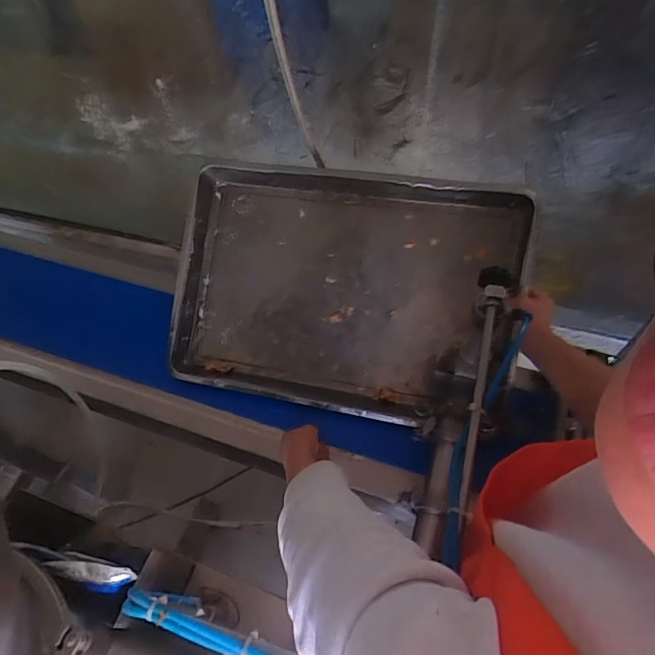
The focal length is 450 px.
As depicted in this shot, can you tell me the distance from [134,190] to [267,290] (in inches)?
39.35

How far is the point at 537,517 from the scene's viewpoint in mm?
306

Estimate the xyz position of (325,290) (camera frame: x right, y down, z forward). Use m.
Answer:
(-0.003, -0.066, 0.802)

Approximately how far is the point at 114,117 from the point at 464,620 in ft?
4.404

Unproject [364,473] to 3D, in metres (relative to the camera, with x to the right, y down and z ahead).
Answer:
(0.058, 0.230, 0.714)

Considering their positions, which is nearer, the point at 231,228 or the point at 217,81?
the point at 231,228

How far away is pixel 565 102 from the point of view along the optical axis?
2.561ft

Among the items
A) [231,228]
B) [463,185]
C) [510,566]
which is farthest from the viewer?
[231,228]

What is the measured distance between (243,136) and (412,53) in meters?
0.459

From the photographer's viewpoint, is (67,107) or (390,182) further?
(67,107)

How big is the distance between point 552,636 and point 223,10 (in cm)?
106.8

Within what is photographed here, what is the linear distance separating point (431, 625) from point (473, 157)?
2.961 ft

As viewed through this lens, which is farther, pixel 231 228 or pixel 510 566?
pixel 231 228

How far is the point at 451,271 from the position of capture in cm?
75.0

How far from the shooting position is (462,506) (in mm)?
381

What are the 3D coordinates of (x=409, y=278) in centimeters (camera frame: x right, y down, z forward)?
(13.9, -8.2, 76.4)

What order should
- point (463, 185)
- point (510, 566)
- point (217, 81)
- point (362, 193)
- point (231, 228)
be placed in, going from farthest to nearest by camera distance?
1. point (217, 81)
2. point (231, 228)
3. point (362, 193)
4. point (463, 185)
5. point (510, 566)

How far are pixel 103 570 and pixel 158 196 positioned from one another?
1344 mm

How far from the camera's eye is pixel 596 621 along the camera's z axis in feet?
0.579

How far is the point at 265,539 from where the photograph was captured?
1339 millimetres

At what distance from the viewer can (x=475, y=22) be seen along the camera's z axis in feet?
2.416

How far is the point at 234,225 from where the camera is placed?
0.836m

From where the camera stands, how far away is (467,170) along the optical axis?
3.122ft
